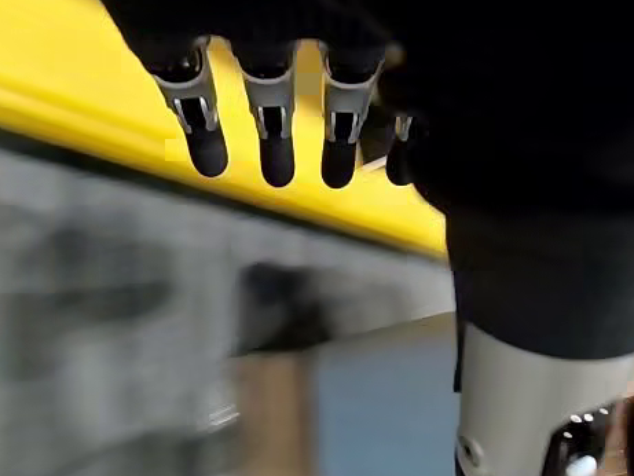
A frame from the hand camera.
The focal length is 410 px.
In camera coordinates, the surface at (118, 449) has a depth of 44.7 cm.
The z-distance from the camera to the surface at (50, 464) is 40.4 cm.
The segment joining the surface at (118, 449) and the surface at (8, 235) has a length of 25.5 cm.
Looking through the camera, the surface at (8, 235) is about 44.6 cm away.
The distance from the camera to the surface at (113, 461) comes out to 44.0 cm.
